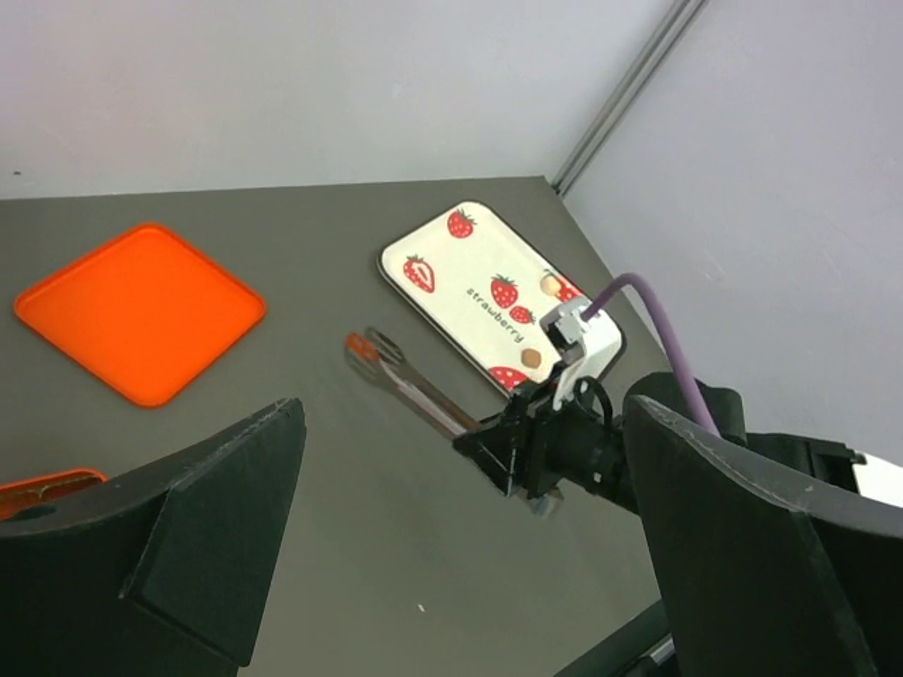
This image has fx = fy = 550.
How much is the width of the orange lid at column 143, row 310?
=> 19 cm
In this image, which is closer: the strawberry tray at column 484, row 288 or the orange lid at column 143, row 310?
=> the orange lid
